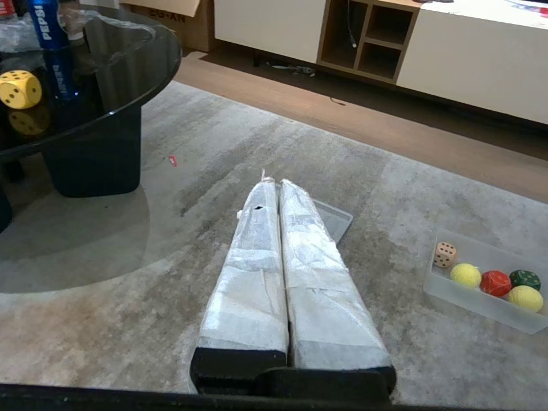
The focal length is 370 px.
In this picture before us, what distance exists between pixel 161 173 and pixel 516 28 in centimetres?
130.3

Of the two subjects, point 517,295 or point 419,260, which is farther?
point 419,260

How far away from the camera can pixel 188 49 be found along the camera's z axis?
2032 millimetres

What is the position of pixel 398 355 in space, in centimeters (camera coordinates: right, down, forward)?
(26.1, 32.0, 80.7)

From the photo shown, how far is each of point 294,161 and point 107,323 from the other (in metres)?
0.807

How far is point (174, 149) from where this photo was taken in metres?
1.302

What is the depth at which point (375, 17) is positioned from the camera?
160.1cm

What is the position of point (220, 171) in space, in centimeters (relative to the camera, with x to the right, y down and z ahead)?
(-18.5, -11.3, 123.3)

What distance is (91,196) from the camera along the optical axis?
1.072m

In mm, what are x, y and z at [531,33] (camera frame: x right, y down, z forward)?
(863, -579, 1336)

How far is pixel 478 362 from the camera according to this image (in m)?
0.818

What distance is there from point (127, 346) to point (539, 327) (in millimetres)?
910

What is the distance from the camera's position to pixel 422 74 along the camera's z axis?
5.124 ft

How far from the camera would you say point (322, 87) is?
183.0cm

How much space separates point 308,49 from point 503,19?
2.448 feet

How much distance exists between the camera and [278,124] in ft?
4.946

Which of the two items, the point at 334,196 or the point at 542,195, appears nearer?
the point at 334,196

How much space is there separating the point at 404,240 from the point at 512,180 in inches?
22.66

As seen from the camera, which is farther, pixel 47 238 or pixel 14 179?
pixel 14 179

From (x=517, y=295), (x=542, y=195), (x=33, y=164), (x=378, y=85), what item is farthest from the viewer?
(x=378, y=85)

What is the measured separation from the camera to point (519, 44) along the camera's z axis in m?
1.365

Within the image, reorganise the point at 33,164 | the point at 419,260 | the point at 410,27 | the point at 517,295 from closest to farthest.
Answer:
the point at 517,295
the point at 419,260
the point at 33,164
the point at 410,27

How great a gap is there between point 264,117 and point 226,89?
1.001ft
